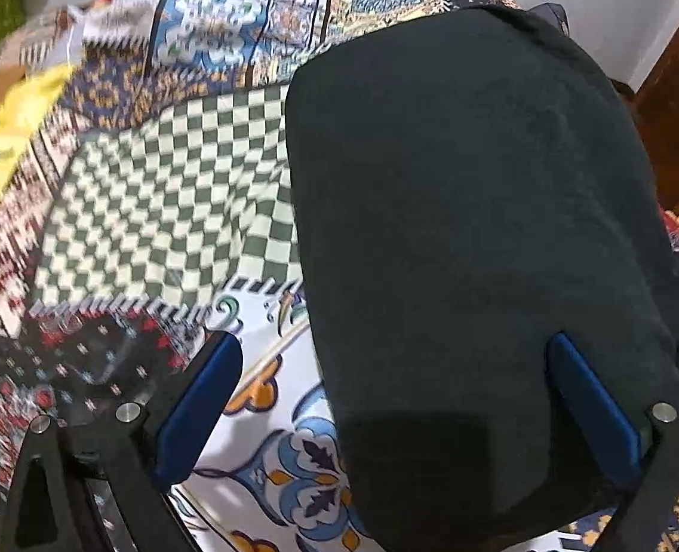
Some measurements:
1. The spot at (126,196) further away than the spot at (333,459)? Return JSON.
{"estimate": true}
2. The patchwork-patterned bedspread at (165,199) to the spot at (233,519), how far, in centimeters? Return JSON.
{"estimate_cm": 24.3}
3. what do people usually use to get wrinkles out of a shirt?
an iron
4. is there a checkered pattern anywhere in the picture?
yes, there's a green and white checkered patch.
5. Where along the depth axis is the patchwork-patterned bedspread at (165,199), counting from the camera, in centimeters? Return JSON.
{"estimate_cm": 28.0}
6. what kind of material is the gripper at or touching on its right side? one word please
fabric
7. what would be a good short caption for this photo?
gripper over dark folded cloth
